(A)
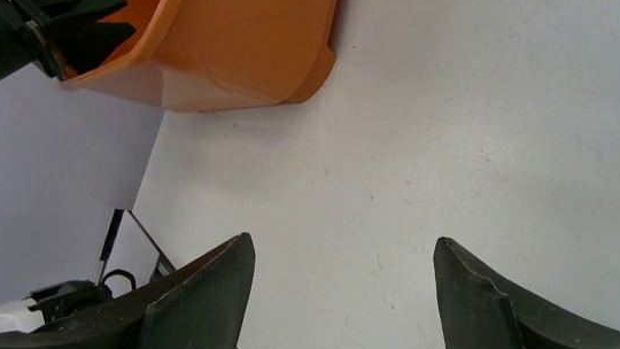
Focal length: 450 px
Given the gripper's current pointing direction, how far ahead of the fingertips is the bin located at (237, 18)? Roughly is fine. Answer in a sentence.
The fingertips would draw level with the bin located at (237, 18) after a forward move of 25 centimetres.
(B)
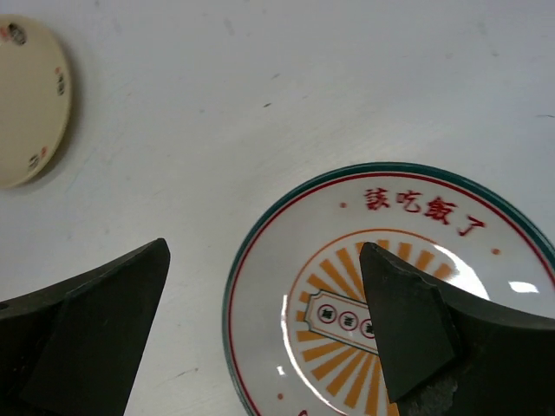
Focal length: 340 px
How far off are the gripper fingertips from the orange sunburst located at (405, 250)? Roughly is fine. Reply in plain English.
Distance from the fingertips to the orange sunburst located at (405, 250): 10 centimetres.
